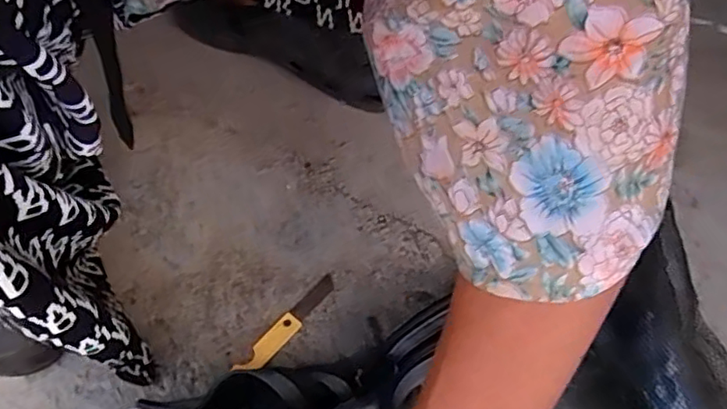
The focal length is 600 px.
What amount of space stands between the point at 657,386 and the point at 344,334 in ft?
0.752

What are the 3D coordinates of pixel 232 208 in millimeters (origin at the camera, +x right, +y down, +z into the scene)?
(-117, 3, 539)

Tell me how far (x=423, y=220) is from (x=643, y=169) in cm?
31.8

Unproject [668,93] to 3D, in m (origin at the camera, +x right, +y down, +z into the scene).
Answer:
(0.115, -0.042, 0.228)

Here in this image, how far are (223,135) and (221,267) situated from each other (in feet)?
0.452

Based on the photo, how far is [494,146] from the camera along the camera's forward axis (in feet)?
0.791

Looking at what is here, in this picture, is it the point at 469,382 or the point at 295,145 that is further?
the point at 295,145

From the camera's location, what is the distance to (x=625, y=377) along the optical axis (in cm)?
41.0

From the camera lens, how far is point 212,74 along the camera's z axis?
24.00 inches

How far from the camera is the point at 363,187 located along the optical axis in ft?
1.828

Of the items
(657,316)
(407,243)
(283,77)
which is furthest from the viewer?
(283,77)

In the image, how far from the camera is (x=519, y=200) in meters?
0.237

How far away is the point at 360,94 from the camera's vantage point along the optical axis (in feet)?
1.873

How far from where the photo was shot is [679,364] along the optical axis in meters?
0.402

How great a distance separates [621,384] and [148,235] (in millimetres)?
390

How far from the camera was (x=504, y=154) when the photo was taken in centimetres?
23.9

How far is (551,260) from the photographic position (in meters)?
0.231

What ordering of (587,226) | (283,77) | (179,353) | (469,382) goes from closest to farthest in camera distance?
(587,226) < (469,382) < (179,353) < (283,77)

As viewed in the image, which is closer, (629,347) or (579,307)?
(579,307)

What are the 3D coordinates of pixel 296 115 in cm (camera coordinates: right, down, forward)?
(-6.6, -8.8, 60.2)

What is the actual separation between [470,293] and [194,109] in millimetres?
413

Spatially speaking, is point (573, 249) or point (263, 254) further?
point (263, 254)

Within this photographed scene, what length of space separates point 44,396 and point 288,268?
0.211 meters
